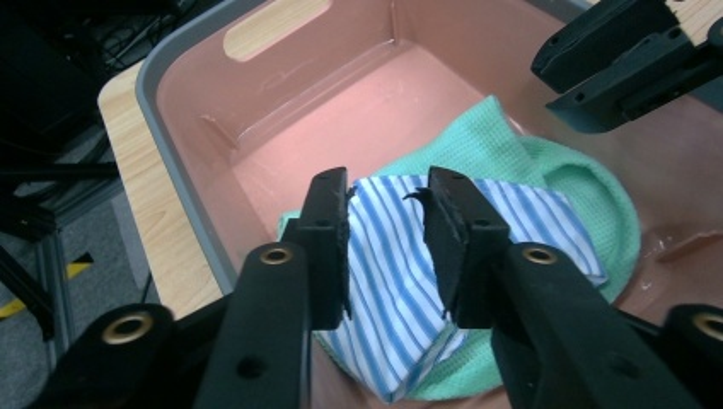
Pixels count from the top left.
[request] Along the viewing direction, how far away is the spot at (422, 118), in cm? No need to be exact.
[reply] 26 cm
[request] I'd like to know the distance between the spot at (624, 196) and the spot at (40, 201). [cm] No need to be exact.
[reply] 150 cm
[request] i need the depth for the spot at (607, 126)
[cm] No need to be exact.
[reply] 13 cm
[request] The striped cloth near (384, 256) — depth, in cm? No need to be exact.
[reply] 19 cm
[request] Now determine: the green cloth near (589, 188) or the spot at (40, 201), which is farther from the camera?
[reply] The spot at (40, 201)
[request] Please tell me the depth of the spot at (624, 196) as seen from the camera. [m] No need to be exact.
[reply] 0.18 m
